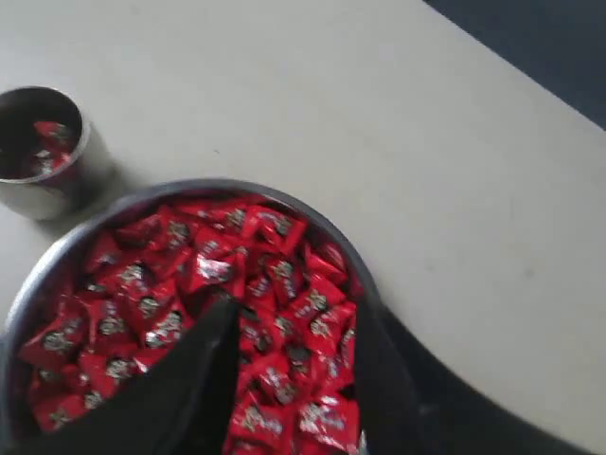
| depth of the bowl near 57,261 | 29 cm |
| depth of the red candies near 285,285 | 32 cm |
| depth of the cup near 43,153 | 31 cm |
| depth of the point at 16,39 | 37 cm |
| depth of the point at 437,285 | 36 cm |
| depth of the point at 277,78 | 40 cm |
| depth of the point at 146,94 | 38 cm |
| distance the red candies near 285,285 to the point at 146,94 | 19 cm |
